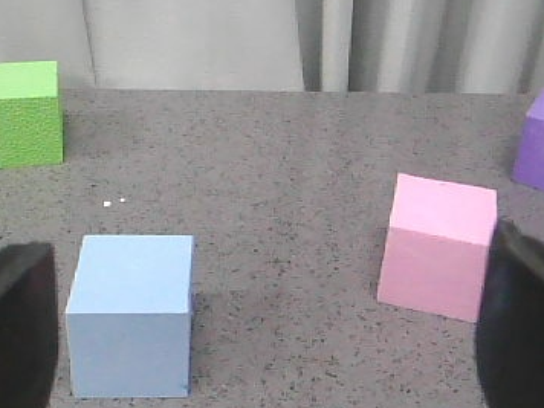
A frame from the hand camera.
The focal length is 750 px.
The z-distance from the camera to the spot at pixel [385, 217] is 22 inches.
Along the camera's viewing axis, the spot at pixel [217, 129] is 25 inches out.
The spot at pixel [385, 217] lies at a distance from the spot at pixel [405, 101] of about 7 inches.
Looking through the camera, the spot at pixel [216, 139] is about 25 inches away.
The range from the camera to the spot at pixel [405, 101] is 28 inches.
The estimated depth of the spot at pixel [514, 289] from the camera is 4 inches.
